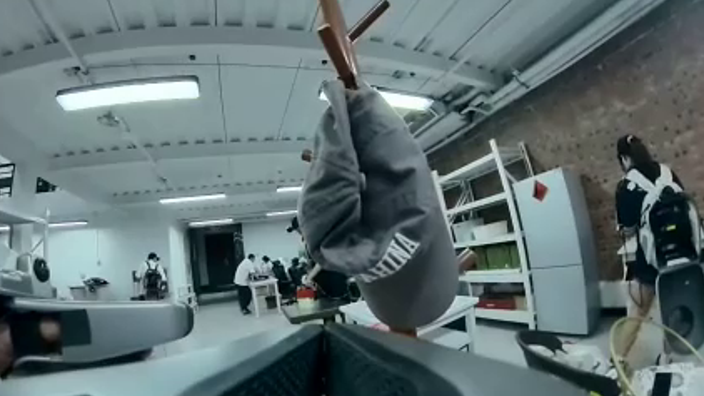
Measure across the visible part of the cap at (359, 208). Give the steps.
Actual span ≈ 12.4 cm
Edge pixels: (300, 228), (432, 185)
Apparent span = √((432 − 300)² + (228 − 185)²) = 139 px
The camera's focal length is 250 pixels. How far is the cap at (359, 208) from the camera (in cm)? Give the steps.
Distance from the camera = focal length × actual span / apparent span = 250 × 12.4 / 139 = 22.3 cm
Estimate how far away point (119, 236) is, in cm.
422.4
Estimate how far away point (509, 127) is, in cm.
244.2
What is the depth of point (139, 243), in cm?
433.2
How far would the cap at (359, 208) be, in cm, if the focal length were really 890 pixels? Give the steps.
Distance from the camera = focal length × actual span / apparent span = 890 × 12.4 / 139 = 79.4 cm
